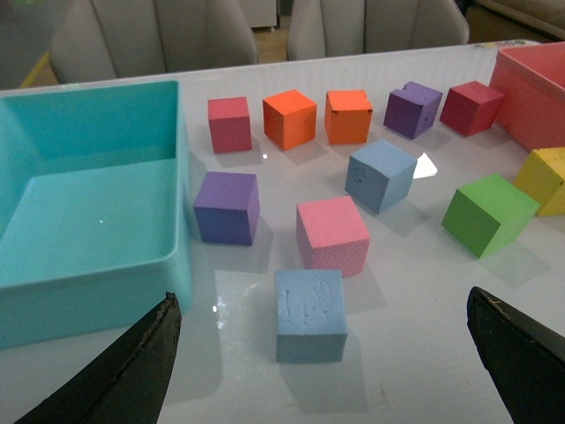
Question: For the next grasp on the green cube at 489,212, shift left or shift right?
a. left
b. right
Answer: b.

Question: How far off are the gripper fingertips from the block at 311,308?
a. 195 mm
b. 457 mm
c. 298 mm
Answer: a.

Question: How far must the end effector move forward until its tips are level with the pink cube at 228,114?
a. 860 mm
b. 432 mm
Answer: b.

Question: How deep is the green cube at 489,212 relative to the fingertips, in the gripper's pointing direction?
a. 238 mm
b. 130 mm
Answer: a.

Question: Find the left/right offset of the pink cube at 228,114 relative to the tips of the gripper.
a. left 86 mm
b. right 86 mm
Answer: a.

